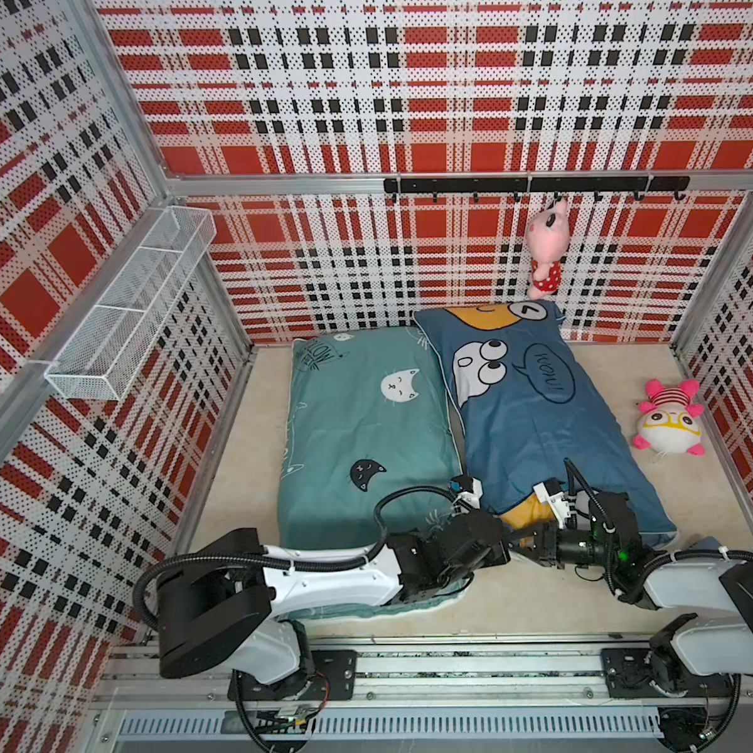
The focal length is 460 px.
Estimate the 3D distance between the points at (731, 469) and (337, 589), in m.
0.95
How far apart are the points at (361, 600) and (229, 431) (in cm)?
68.4
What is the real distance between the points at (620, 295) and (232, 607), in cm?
108.7
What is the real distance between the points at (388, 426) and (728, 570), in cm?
64.9
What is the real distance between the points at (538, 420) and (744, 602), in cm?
48.1
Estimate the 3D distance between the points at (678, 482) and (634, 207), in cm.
59.4
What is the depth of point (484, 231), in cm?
102.7
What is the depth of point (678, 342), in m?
1.24
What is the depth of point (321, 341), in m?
1.15
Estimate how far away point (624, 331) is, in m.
1.25
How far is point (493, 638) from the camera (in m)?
0.80
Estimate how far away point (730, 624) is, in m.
0.56
